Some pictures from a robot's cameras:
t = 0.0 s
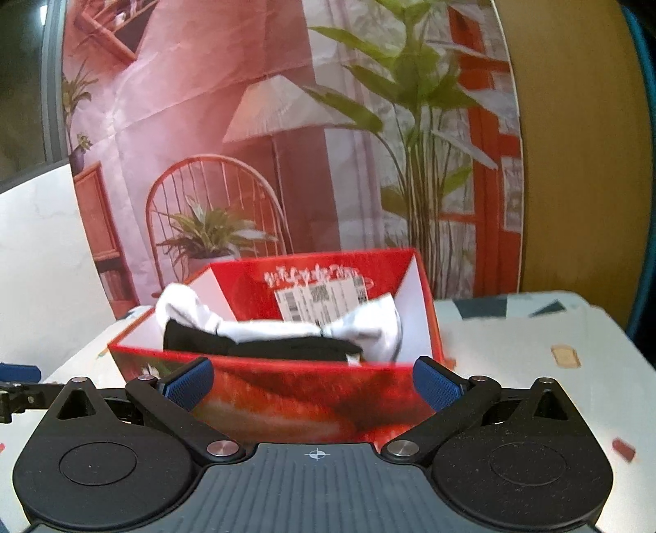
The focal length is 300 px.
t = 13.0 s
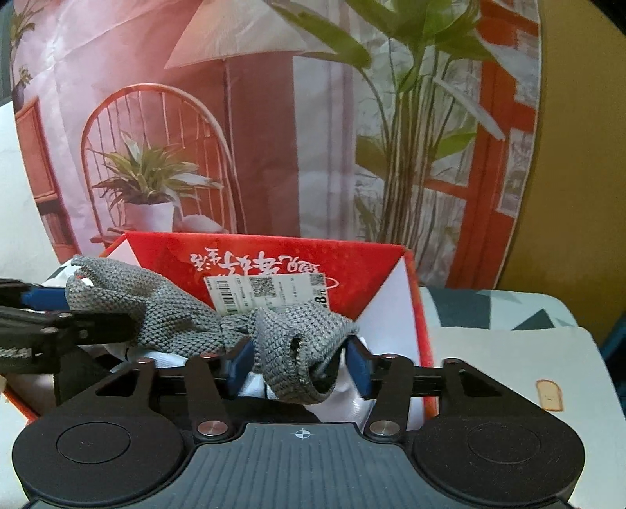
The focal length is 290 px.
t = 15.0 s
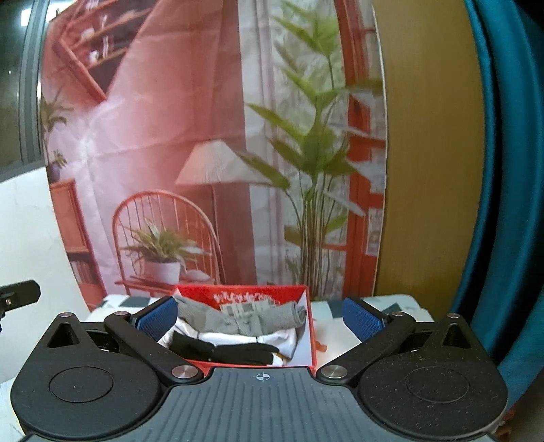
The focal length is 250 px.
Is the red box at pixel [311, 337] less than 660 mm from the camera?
yes
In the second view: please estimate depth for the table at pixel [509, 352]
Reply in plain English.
It's about 286 mm away.
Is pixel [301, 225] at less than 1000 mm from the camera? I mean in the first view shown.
yes
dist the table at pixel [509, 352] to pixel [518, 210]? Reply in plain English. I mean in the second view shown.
Approximately 261 mm.
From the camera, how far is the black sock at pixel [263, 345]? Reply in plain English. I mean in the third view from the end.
That's 268 mm.
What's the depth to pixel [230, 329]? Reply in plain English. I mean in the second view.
Maybe 215 mm.
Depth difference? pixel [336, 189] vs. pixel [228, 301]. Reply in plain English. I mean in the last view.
Approximately 107 mm.
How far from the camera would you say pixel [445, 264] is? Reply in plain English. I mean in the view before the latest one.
Looks like 484 mm.
